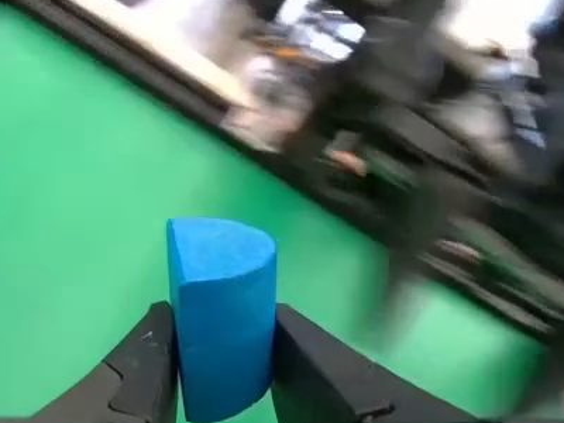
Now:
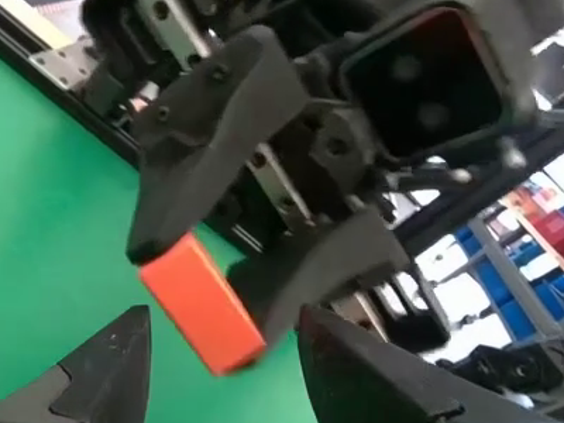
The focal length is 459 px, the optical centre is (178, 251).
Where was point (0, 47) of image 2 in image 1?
[189, 109]
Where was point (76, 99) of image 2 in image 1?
[268, 150]
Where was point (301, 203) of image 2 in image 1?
out of view
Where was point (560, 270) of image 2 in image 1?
out of view
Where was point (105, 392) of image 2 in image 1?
on the gripper
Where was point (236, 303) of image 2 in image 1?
moved
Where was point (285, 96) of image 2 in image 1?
out of view
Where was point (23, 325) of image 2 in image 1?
out of view
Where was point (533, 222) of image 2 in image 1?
out of view
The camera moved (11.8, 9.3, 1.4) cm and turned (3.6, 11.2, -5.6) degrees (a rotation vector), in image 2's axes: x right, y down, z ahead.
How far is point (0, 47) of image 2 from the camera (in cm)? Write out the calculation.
Match in image 1: (189, 109)
Lens distortion: small
Without the rotation = (189, 109) rotated by (-3.6, -11.2, 5.6) degrees = (112, 136)
Disparity in x = 112 - 0 = 112 px
Pixels from centre = 112 - 178 = -66 px
Depth = (focal length * move right - pixels from centre * move ahead) / disparity = (459 * 11.8 - (-66) * 1.4) / 112 = (5416.2 - (-92.4)) / 112 = 5508.6 / 112 = 49.2 cm
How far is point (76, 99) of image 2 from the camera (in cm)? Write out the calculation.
Match in image 1: (268, 150)
Lens distortion: small
Without the rotation = (268, 150) rotated by (-3.6, -11.2, 5.6) degrees = (184, 186)
Disparity in x = 184 - 76 = 108 px
Pixels from centre = 184 - 178 = 6 px
Depth = (focal length * move right - pixels from centre * move ahead) / disparity = (459 * 11.8 - 6 * 1.4) / 108 = (5416.2 - 8.4) / 108 = 5407.8 / 108 = 50.1 cm
